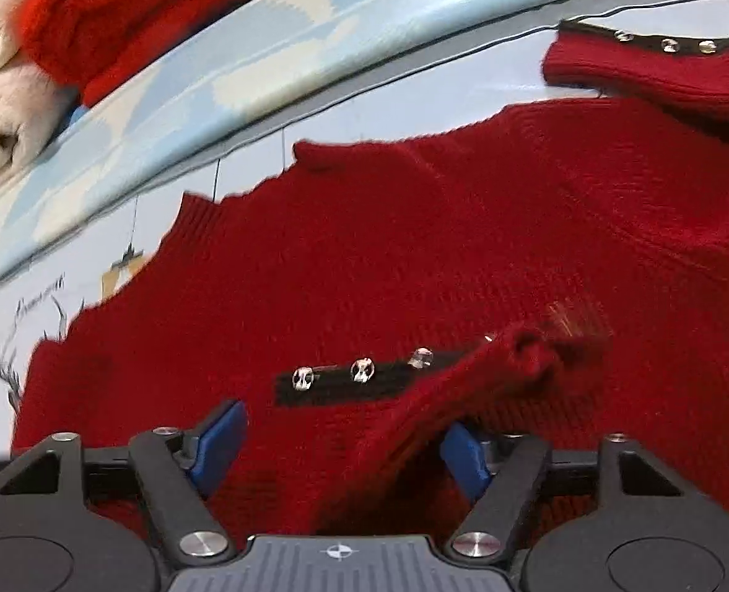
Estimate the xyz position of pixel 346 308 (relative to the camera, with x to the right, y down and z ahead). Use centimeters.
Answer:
(-1.0, 0.7, 26.1)

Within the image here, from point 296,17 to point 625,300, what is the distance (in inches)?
17.70

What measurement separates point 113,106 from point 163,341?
0.463 meters

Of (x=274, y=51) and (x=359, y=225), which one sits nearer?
(x=359, y=225)

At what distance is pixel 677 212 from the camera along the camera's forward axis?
0.670 ft

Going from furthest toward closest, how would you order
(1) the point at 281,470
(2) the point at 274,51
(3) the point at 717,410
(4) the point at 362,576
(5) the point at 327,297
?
1. (2) the point at 274,51
2. (5) the point at 327,297
3. (1) the point at 281,470
4. (3) the point at 717,410
5. (4) the point at 362,576

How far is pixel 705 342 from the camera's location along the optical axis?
0.563 feet

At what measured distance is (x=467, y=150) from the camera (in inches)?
10.65

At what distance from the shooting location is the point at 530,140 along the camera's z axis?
0.832ft

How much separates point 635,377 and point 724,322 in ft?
0.177

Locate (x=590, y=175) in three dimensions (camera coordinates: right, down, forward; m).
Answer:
(0.127, -0.067, 0.232)

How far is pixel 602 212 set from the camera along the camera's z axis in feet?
0.726

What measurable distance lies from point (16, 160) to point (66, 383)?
55.2 cm

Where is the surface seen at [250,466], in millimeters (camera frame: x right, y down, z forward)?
(-60, 91, 231)

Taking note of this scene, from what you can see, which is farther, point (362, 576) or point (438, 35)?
point (438, 35)

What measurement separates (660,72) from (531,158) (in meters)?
0.116

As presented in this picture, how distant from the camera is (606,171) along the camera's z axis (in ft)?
0.756

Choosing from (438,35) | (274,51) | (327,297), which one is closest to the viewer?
(327,297)

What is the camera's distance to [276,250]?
299 millimetres

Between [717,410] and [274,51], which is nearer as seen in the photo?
[717,410]

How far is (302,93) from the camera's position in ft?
1.263

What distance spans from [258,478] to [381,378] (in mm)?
85

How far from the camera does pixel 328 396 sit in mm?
232
